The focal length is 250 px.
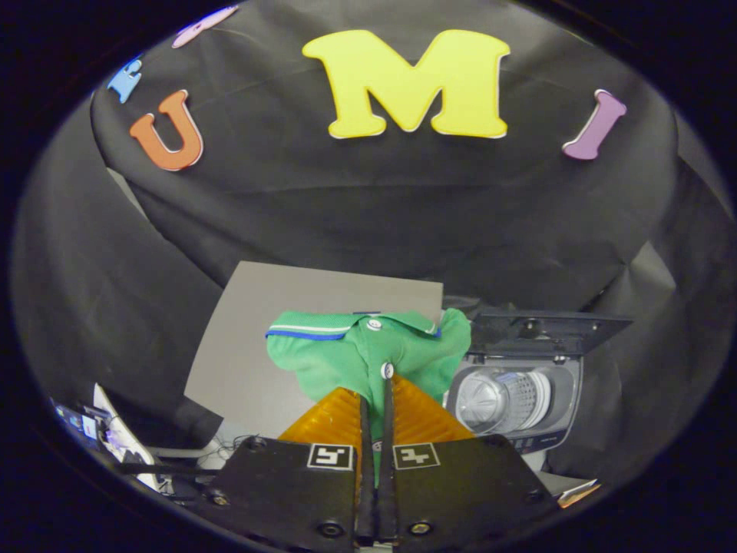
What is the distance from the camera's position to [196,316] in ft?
3.151

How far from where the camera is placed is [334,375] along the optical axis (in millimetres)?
130

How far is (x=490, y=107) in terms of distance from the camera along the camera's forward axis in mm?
326

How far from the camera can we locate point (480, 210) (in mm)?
639

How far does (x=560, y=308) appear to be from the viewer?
0.829 metres

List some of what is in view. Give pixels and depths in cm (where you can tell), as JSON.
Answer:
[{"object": "green polo shirt", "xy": [373, 360], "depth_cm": 13.3}, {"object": "small washing machine", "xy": [522, 399]}, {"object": "grey board", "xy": [249, 339], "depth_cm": 33.6}]

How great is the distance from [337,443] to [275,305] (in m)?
0.325

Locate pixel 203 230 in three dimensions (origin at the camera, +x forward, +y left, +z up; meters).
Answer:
(0.858, 0.700, 0.226)

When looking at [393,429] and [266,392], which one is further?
[266,392]

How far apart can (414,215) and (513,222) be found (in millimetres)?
316

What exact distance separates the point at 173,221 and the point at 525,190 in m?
1.299

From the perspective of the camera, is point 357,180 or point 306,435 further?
point 357,180

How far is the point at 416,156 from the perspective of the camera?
1.645 ft

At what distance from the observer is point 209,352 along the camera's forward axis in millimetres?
323

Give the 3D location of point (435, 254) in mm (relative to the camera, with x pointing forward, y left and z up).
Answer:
(872, -243, 92)

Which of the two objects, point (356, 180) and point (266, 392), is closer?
point (266, 392)

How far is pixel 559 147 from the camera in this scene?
1.210 feet

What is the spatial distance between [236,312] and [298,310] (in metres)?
0.112
